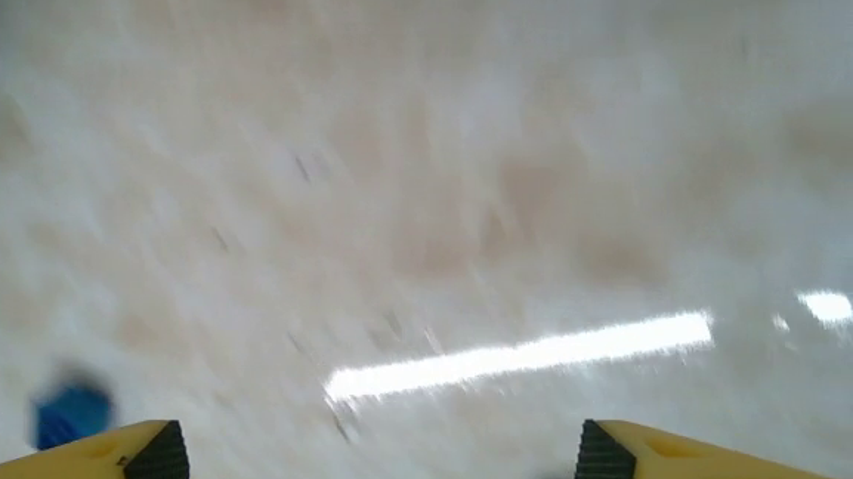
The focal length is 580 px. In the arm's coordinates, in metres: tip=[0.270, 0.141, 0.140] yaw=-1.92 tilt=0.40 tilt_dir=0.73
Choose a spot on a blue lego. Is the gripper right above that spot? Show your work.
Blue lego: pixel (76, 411)
Going straight down, the gripper lands at: (504, 238)
Error right in the picture ≈ -0.201 m
Error up in the picture ≈ -0.104 m
Picture right, in the arm's axes = (cos(yaw), sin(yaw)) = (cos(-1.92), sin(-1.92)) = (-0.342, -0.940)
Picture up, in the arm's axes = (-sin(yaw), cos(yaw)) = (0.940, -0.342)
Move = error right × picture right + error up × picture up = -0.201 × (-0.342, -0.940) + (-0.104) × (0.940, -0.342) = (-0.029, 0.225) m
New position = tip + move = (0.270, 0.141) + (-0.029, 0.225) = (0.241, 0.366) m
Length of the move = √((-0.029)² + 0.225²) = 0.227 m
Lined up (within 0.02 m)? 0.227 ≥ 0.02, so no
